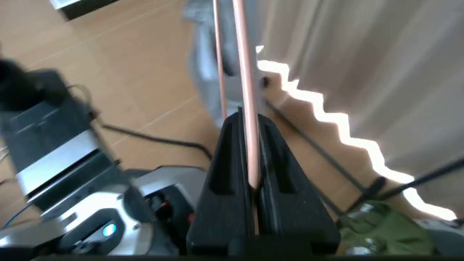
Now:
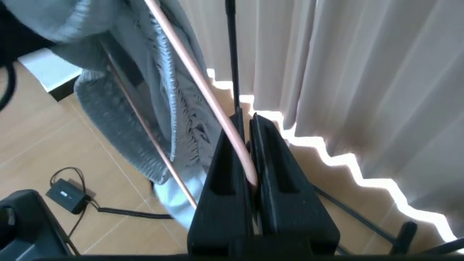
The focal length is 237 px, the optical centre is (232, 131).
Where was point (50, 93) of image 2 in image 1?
[60, 11]
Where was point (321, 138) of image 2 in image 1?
[321, 94]
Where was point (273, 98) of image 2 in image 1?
[282, 48]
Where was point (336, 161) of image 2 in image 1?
[328, 118]
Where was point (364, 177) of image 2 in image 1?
[350, 135]
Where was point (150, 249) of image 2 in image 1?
[146, 166]
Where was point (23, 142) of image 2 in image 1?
[33, 55]
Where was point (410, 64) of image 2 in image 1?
[419, 22]
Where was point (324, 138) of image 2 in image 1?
[323, 94]
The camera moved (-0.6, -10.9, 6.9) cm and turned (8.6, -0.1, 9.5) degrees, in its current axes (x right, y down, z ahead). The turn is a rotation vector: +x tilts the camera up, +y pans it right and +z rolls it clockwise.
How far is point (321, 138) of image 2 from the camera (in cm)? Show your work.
In image 1: (321, 94)
Lens distortion: small
Without the rotation = (321, 94) rotated by (-8.6, 0.1, -9.5) degrees = (316, 116)
Parallax in y = 116 - 138 = -22 px
Pixels from centre = 116 - 131 = -15 px
Depth = (focal length × move down - pixels from centre × move ahead) / parallax = (237 × (-10.9) - (-15) × 6.9) / (-22) = (-2583.3 - (-103.5)) / (-22) = -2479.8 / (-22) = 112.7 cm
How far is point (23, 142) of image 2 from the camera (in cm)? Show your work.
In image 1: (33, 55)
Lens distortion: too large to triangulate
Estimated depth ≈ 140.0 cm
